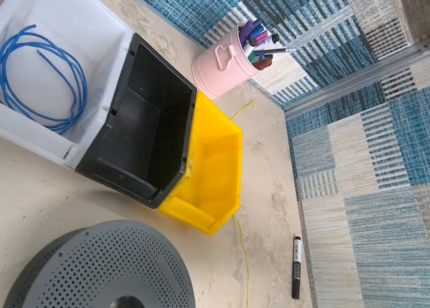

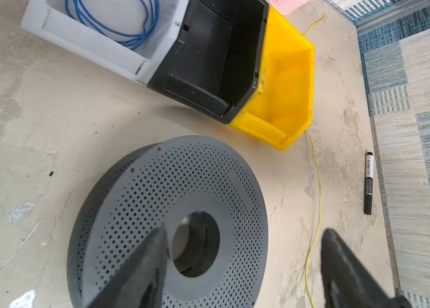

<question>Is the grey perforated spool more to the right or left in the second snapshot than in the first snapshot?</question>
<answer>right</answer>
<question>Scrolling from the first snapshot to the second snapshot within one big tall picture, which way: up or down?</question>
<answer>down</answer>
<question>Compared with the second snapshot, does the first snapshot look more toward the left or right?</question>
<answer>right</answer>
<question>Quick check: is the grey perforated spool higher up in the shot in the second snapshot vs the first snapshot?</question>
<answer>yes</answer>
